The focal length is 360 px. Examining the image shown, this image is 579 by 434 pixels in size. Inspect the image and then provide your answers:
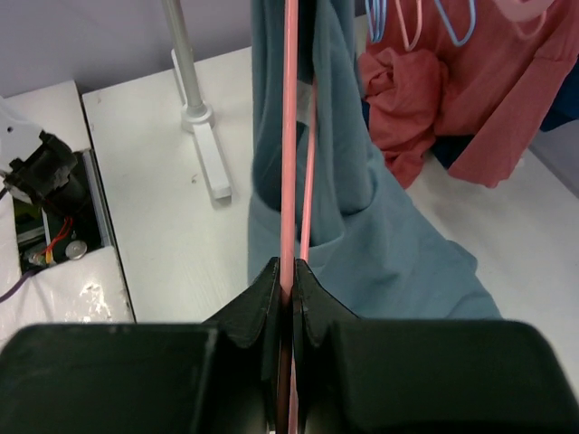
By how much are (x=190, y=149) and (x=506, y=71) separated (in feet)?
1.557

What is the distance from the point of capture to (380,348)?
0.110 feet

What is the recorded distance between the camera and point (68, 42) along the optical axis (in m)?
0.632

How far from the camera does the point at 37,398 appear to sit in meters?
0.030

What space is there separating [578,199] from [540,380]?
0.714m

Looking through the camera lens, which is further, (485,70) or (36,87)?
(36,87)

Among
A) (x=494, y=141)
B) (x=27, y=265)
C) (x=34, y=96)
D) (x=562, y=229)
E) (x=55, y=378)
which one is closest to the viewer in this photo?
(x=55, y=378)

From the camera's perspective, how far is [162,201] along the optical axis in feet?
1.859

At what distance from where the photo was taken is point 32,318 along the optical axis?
1.553 ft

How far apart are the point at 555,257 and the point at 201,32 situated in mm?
746

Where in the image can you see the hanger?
(289, 136)

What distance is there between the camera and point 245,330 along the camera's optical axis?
76mm

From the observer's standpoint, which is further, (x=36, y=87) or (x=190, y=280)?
(x=36, y=87)

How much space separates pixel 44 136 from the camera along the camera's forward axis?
43.0cm

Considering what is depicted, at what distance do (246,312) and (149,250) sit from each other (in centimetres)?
47.7

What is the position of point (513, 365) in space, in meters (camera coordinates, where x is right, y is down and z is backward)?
(0.020, 0.013, -0.031)

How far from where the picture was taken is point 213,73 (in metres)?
0.715

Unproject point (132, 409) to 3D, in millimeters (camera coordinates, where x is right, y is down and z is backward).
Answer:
(-13, 16, -29)
